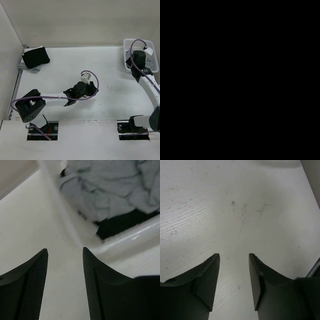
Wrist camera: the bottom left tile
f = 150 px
Sideways distance, fingertips to the crumpled light grey shirt at x=117, y=175 in inches?

right: 4.6 inches

Approach-axis distance from fingertips to the crumpled light grey shirt at x=117, y=175, please. [inches]

9.3 inches

To grab the white basket at x=147, y=231, do I steer left or right?

right

The gripper needs to line up with the black garment at x=125, y=223; what side-to-side move does that take in inches?

right: 4.9 inches

How far forward is the black garment at x=125, y=223, measured from the fingertips along where the gripper points in inches?

5.2 inches

What's the remaining forward stroke to the white basket at x=147, y=231 in inches?

2.7 inches

